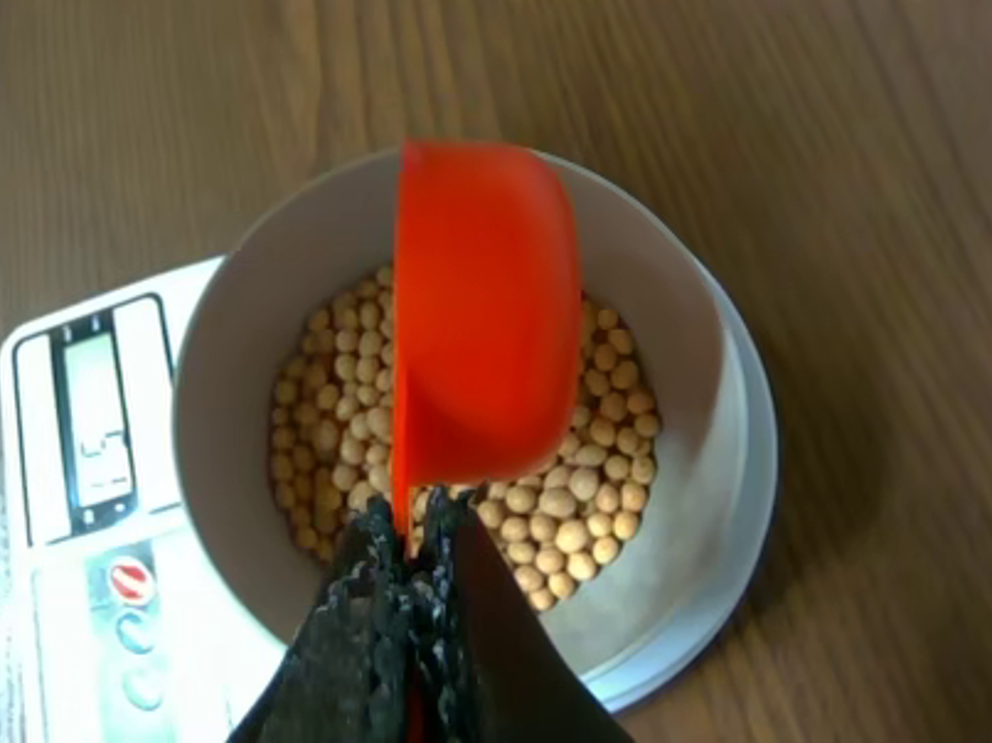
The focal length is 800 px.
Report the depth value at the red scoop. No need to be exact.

It's roughly 13 centimetres from the lens.

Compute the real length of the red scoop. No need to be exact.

around 6 centimetres

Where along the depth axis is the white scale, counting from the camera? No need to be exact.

It's about 22 centimetres away.

